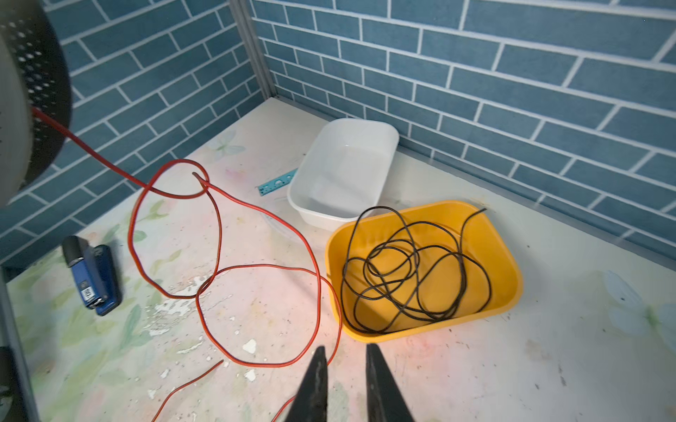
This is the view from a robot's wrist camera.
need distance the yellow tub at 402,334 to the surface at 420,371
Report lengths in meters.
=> About 0.078 m.
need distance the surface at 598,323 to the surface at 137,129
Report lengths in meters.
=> About 0.933 m.
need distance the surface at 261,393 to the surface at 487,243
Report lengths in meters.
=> About 0.369 m.
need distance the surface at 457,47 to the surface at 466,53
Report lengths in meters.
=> About 0.016 m.
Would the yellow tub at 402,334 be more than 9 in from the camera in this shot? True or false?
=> True.
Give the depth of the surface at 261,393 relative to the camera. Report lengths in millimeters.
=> About 319 mm.
